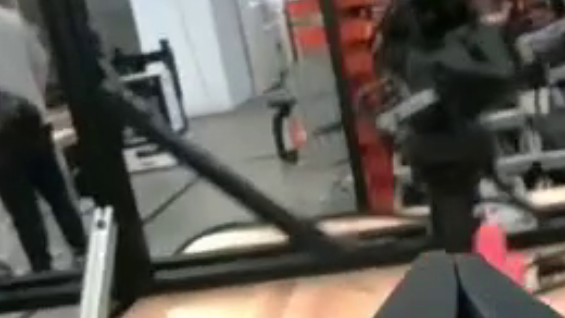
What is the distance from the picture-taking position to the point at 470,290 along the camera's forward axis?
8.8 centimetres

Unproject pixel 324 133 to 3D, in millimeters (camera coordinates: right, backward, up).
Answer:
(180, -2856, 101)

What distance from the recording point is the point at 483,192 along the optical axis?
75.6 centimetres

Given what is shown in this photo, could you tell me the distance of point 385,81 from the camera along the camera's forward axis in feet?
1.835

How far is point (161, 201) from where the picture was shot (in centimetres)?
427.8

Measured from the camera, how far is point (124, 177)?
2.517 feet

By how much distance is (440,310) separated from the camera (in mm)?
81

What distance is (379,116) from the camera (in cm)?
55.0

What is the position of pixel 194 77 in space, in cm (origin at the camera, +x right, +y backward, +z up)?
(-63.0, -536.3, 60.4)

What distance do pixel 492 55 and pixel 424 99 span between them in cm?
6.3

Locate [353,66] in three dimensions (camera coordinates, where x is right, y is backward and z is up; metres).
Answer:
(0.258, -2.509, 0.329)

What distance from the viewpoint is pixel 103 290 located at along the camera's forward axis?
28.72 inches

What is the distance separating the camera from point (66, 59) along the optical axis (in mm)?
739

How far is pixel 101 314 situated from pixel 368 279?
26.4cm

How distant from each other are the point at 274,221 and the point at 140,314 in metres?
0.165

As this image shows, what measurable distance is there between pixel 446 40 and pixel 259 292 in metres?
0.337

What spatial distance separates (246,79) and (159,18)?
768 millimetres

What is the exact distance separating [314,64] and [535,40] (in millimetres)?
2270
